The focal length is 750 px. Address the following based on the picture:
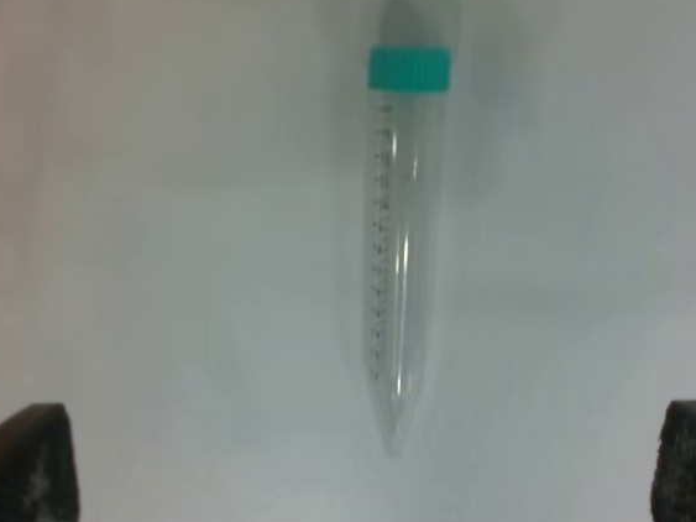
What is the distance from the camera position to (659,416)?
22.1 centimetres

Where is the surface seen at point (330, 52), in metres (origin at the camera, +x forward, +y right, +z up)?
(0.205, -0.005, 0.057)

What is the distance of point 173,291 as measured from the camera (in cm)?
22.6

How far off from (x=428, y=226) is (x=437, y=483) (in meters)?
0.080

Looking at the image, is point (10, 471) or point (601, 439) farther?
point (601, 439)

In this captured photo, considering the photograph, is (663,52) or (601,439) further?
(601,439)

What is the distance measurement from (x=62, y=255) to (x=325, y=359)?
3.35 inches

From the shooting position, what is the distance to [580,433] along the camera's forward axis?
0.735 feet

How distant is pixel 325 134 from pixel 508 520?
0.130 metres

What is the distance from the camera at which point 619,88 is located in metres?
0.200

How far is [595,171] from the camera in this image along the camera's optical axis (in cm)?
20.6

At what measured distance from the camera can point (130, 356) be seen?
233mm

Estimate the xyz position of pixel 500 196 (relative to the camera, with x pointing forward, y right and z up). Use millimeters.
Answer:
(210, 42, 18)

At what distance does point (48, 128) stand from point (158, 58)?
39mm

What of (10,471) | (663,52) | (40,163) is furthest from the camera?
(40,163)

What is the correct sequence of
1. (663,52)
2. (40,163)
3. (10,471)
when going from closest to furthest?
(10,471), (663,52), (40,163)

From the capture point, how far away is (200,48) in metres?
0.209

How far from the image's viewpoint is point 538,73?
0.201 m

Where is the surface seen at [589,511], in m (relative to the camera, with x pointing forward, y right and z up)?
(0.230, 0.073, -0.076)

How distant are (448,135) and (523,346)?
0.065m

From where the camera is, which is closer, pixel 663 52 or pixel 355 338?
pixel 663 52

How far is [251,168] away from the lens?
21.5 cm

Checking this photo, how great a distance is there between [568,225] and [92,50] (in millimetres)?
141
